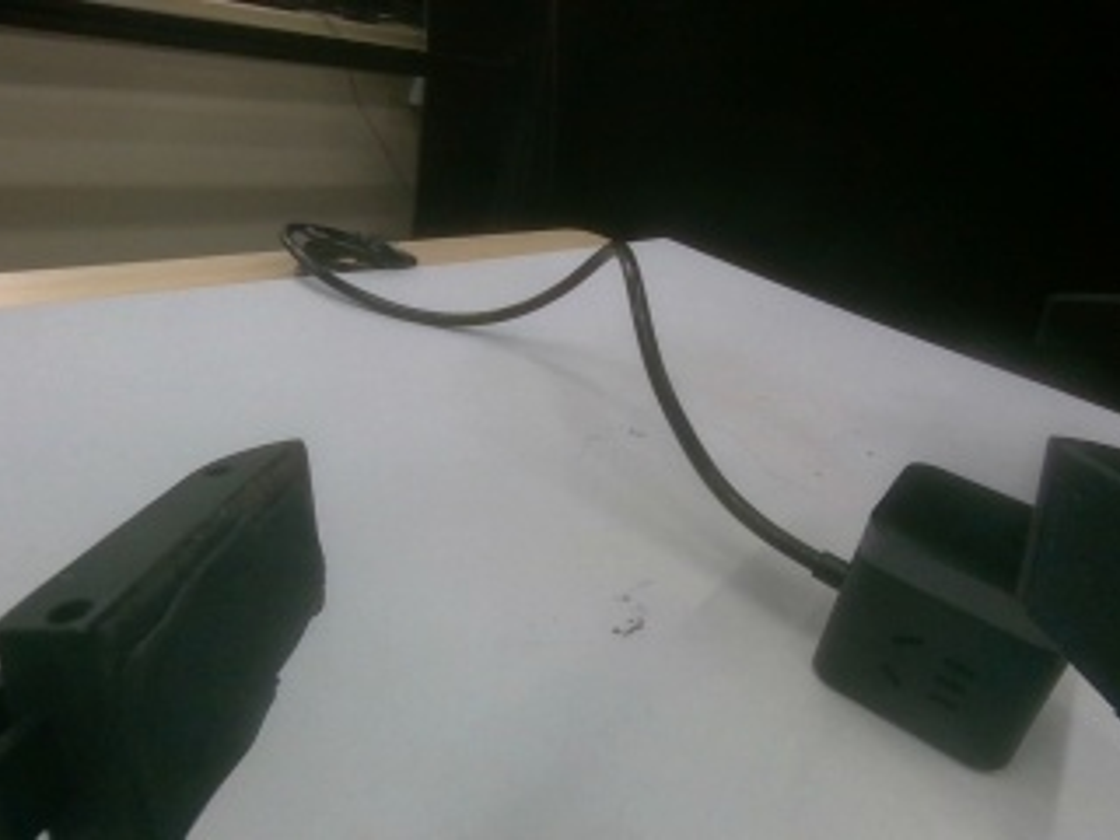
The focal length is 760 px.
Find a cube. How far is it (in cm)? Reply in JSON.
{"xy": [929, 638], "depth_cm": 20.8}
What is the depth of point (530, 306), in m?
0.409
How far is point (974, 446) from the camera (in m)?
0.419
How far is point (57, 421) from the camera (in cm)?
27.5
